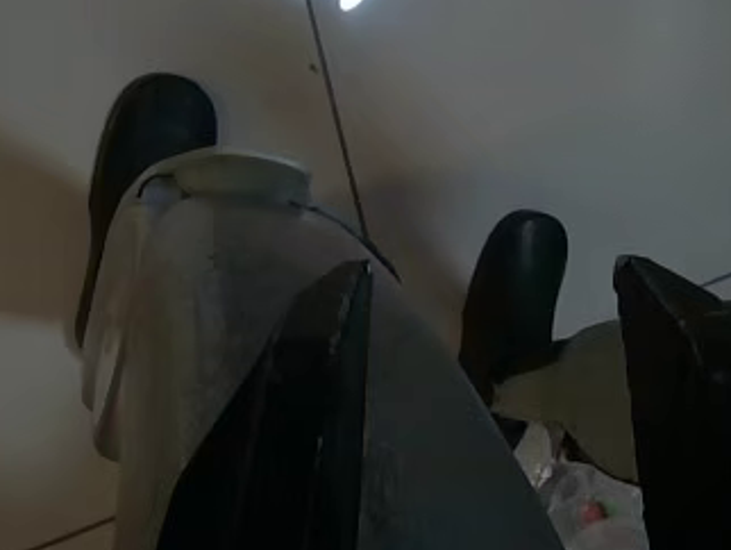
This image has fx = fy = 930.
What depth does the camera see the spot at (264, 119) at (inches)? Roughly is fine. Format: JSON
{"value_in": 24}
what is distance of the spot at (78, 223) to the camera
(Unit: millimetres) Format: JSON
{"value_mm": 604}
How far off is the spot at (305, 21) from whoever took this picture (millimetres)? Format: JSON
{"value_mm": 608}
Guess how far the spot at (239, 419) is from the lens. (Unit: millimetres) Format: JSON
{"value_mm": 85}
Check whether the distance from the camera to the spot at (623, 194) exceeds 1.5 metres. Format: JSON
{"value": false}
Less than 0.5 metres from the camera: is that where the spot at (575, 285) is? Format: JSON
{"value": false}
